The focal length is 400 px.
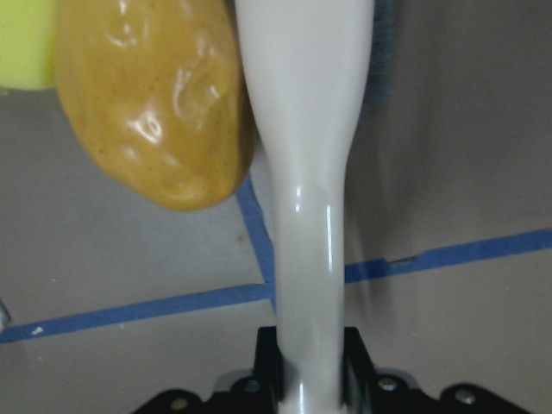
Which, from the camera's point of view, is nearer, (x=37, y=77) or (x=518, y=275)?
(x=37, y=77)

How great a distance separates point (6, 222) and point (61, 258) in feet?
0.105

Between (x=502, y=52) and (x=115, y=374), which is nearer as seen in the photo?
(x=502, y=52)

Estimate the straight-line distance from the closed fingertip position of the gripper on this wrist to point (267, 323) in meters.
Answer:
0.050

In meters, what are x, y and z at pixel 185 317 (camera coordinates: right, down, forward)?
(-0.049, 0.058, 0.212)

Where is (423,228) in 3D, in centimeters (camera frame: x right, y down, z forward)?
(6.5, 0.9, 17.8)

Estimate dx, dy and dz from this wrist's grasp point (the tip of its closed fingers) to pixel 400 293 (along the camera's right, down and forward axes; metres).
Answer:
(0.047, -0.017, 0.031)

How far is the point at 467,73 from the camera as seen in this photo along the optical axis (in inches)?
6.01

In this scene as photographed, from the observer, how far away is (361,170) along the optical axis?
17.1 cm

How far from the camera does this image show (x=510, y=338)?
195mm

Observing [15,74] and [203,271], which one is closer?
[15,74]

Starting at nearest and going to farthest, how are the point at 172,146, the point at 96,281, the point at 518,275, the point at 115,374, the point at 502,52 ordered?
the point at 172,146
the point at 502,52
the point at 518,275
the point at 96,281
the point at 115,374

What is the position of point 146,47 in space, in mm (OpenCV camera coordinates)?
(-37, -46, 114)

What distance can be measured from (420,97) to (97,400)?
0.807ft

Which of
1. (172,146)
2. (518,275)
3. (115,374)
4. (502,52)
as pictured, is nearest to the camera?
(172,146)

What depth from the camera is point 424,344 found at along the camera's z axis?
201 mm

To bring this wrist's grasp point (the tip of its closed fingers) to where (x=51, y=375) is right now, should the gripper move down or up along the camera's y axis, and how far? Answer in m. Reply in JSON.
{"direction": "down", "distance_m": 0.043}

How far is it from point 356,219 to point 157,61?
10.7 cm

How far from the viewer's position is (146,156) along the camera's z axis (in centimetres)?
12.7

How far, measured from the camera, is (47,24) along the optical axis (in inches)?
5.37

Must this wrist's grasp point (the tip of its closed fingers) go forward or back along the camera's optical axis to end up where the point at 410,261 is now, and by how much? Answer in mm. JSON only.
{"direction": "forward", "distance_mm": 25}

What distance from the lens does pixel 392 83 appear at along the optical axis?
0.157m

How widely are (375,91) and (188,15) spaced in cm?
7.9

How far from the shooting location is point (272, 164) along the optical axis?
0.125 metres

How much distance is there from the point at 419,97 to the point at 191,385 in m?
0.193

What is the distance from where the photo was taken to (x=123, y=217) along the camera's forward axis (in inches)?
7.60

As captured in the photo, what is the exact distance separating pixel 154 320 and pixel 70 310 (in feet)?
0.157
